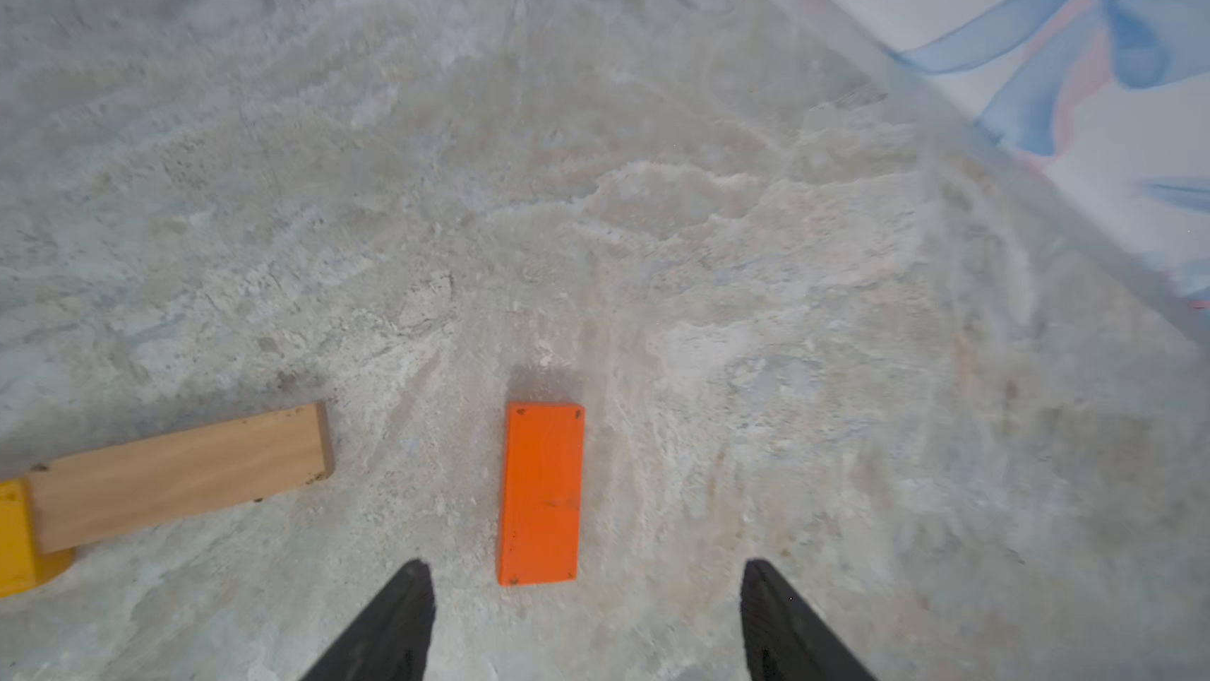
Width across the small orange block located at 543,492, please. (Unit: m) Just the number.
0.029
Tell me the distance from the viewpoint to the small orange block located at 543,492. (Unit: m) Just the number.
0.174
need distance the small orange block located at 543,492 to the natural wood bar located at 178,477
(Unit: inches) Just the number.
4.4
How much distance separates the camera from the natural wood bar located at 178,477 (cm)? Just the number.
14.3
